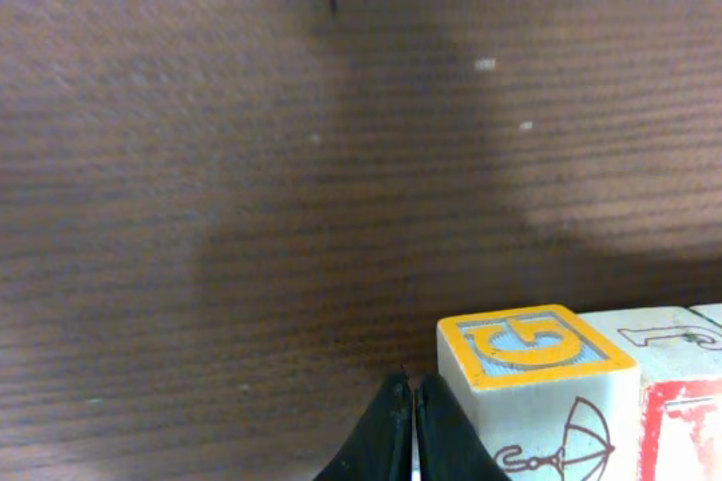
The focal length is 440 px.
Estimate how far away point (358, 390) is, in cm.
10.1
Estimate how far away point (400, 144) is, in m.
0.101
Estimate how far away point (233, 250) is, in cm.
9.6
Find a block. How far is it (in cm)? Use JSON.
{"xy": [543, 380], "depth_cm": 7.6}
